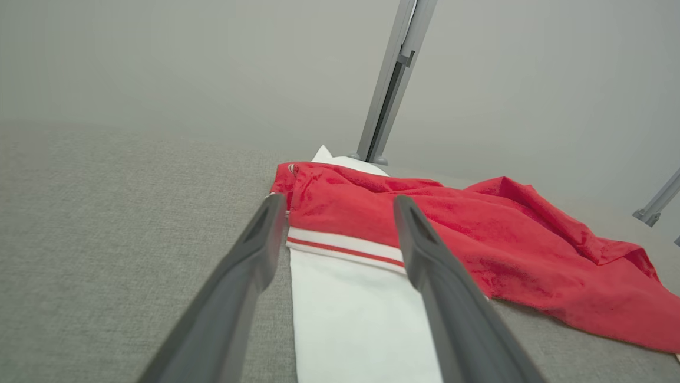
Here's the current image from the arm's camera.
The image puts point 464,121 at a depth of 72 cm.
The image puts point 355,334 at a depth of 19 cm.
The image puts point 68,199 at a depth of 24 cm.
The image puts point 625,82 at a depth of 69 cm.
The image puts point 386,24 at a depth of 58 cm.
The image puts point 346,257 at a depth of 23 cm.
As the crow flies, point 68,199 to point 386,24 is 59 cm.
